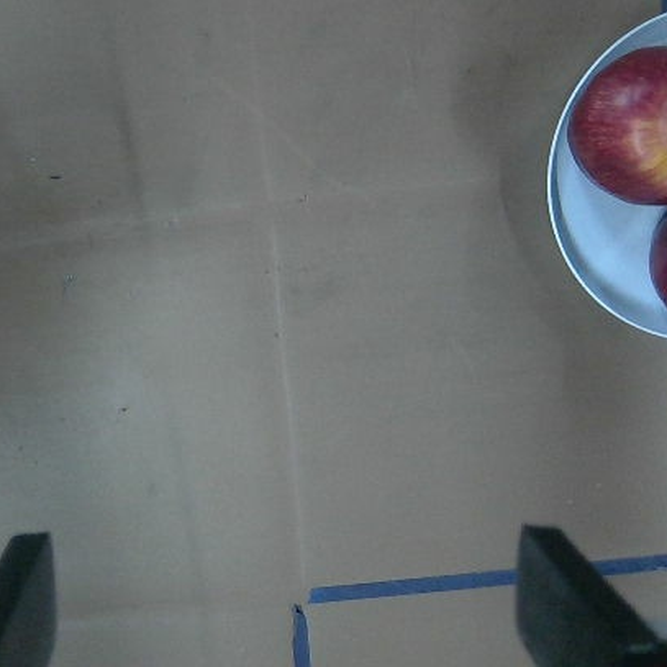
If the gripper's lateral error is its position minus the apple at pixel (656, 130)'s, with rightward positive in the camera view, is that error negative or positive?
negative
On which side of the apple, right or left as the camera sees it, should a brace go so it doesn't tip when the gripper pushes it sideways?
right
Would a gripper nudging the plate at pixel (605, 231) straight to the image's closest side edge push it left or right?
right
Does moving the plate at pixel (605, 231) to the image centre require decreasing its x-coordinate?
yes
